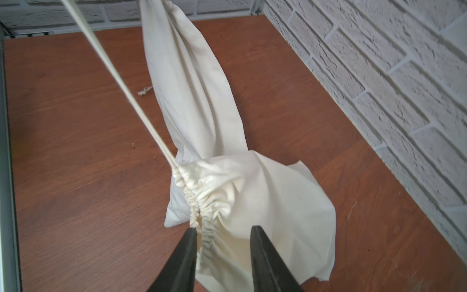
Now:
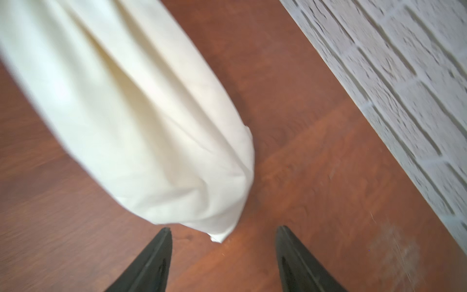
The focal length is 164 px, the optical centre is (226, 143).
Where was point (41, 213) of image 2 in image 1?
[72, 235]
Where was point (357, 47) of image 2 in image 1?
[368, 93]
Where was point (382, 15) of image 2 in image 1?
[390, 67]
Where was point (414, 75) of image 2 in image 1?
[427, 122]
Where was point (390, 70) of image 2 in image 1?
[402, 115]
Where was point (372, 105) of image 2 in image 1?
[387, 146]
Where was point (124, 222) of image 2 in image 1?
[144, 250]
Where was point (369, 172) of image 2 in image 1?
[389, 216]
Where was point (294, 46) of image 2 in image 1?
[307, 88]
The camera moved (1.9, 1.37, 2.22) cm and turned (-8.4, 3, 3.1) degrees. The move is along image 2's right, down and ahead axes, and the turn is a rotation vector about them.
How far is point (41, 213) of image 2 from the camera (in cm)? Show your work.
Same point in image 1: (72, 235)
Lens distortion: small, but non-square pixels can throw off triangulation
Depth by eye: about 21.7 cm
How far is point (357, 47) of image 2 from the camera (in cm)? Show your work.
Same point in image 1: (368, 93)
Lens distortion: small, but non-square pixels can throw off triangulation
Depth by eye: about 39.4 cm
